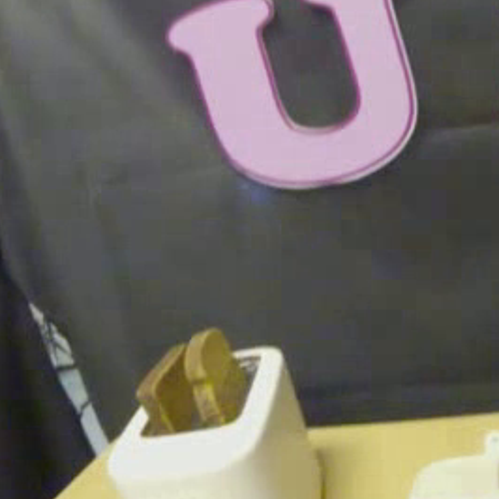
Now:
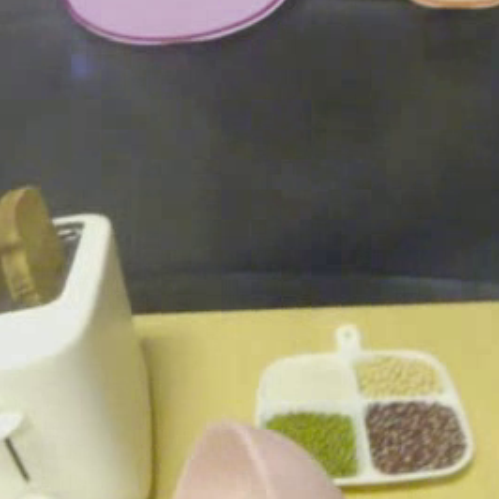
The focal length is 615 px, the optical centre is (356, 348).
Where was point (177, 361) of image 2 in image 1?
[345, 465]
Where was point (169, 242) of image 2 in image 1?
[343, 364]
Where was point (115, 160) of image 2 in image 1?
[287, 293]
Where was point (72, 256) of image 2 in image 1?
[250, 384]
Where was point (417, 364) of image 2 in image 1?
out of view
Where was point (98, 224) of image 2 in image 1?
[272, 356]
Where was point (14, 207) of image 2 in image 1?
[200, 349]
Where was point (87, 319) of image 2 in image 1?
[261, 434]
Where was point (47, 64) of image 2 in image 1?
[218, 210]
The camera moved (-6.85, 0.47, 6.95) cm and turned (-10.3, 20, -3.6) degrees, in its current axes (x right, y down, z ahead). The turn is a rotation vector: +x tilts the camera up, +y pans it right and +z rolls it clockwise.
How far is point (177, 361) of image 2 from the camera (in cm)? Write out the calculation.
Same point in image 1: (345, 465)
Lens distortion: too large to triangulate
Depth by eye ≈ 54.1 cm
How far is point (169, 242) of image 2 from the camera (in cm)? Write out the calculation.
Same point in image 1: (343, 364)
Lens distortion: too large to triangulate
Depth by eye ≈ 70.7 cm
